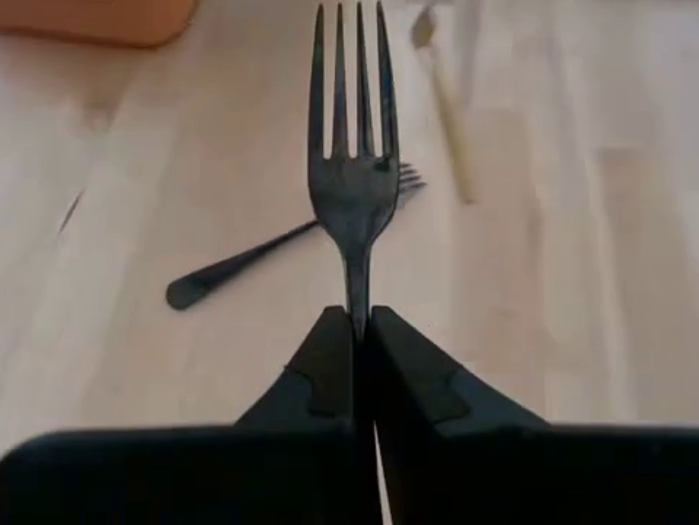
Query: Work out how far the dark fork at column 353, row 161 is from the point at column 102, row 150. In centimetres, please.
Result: 26.4 centimeters
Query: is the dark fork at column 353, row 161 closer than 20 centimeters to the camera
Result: yes
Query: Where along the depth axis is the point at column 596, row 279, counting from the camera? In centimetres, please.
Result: 28.7 centimeters
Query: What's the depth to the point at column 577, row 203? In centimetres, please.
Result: 31.1 centimeters
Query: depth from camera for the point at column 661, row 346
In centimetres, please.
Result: 27.0 centimeters
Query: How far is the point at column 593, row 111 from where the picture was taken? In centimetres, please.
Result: 34.9 centimeters
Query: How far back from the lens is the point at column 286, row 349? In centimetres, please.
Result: 25.5 centimeters
